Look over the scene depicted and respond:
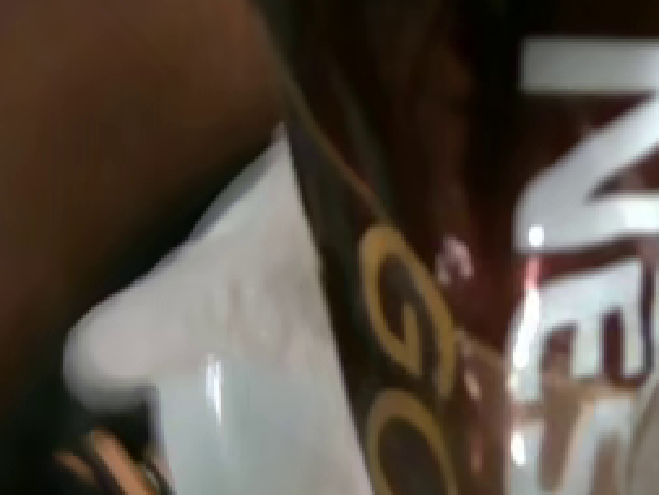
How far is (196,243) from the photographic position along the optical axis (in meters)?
0.31

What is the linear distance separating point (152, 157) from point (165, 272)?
44 millimetres

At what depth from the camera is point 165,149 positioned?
32.4 cm

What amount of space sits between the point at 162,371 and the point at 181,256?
0.04 meters

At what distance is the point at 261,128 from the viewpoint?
308mm

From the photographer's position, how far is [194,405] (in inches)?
12.19

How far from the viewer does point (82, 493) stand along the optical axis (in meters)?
0.34

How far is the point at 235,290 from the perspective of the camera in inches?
11.83

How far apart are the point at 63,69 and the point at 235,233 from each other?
0.319ft

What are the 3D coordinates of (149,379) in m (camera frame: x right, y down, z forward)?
(-0.060, 0.046, 0.317)

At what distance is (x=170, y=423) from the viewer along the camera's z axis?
12.28 inches

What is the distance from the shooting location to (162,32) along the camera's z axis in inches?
12.60

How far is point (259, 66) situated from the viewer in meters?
0.31

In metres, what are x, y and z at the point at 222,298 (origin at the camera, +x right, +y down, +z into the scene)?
(-0.034, 0.017, 0.302)

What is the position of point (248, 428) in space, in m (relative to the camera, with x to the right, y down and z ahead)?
(-0.026, 0.062, 0.306)
